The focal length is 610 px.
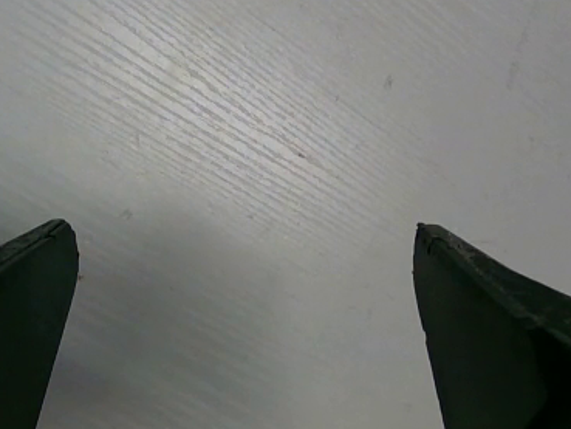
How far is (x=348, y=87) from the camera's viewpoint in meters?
0.257

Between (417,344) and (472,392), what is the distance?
0.171 metres

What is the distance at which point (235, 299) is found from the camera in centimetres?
24.9

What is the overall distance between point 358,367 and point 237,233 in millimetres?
81

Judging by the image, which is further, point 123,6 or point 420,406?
point 420,406

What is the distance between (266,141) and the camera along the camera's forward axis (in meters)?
0.247

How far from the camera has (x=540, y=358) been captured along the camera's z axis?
0.083 metres

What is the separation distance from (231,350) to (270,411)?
3.1 cm

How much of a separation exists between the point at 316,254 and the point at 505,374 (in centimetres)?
16.4

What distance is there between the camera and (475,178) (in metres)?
0.281

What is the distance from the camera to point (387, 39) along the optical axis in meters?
0.261

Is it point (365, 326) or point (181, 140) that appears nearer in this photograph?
point (181, 140)

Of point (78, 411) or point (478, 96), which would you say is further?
point (478, 96)

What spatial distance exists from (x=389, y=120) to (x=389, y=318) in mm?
87

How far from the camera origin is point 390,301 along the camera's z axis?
0.272 meters

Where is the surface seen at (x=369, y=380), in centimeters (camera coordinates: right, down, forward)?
(3.6, 7.2, 27.2)

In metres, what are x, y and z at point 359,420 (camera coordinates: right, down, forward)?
(0.032, 0.089, 0.272)

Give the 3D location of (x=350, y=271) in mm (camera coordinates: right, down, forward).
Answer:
(28, 24, 264)

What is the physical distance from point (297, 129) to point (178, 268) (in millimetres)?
74

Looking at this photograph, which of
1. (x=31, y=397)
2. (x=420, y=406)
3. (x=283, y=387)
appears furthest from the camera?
(x=420, y=406)

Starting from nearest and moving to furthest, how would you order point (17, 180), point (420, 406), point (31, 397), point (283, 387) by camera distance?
point (31, 397), point (17, 180), point (283, 387), point (420, 406)

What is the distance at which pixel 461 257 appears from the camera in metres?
0.119

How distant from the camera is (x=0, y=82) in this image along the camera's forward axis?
0.213 meters
